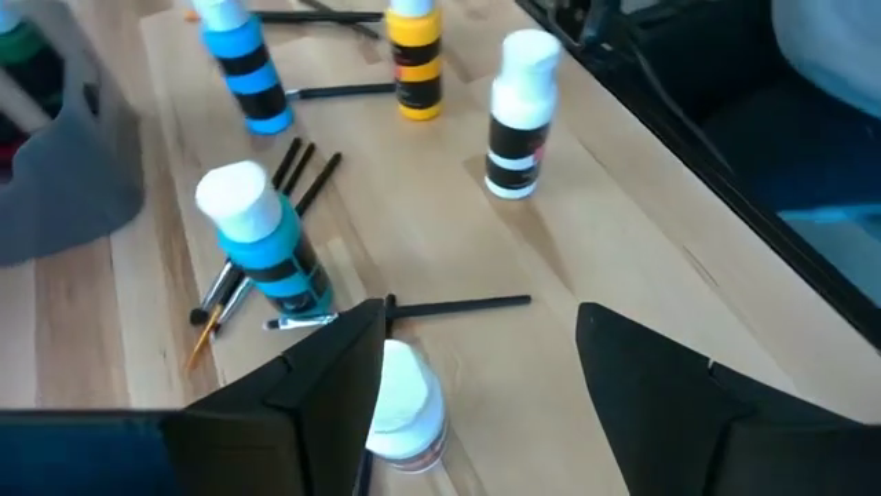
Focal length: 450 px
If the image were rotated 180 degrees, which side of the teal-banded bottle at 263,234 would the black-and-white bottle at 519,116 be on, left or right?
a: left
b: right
a
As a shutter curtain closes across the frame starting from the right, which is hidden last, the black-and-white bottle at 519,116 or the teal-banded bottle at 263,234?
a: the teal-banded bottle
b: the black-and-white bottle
a
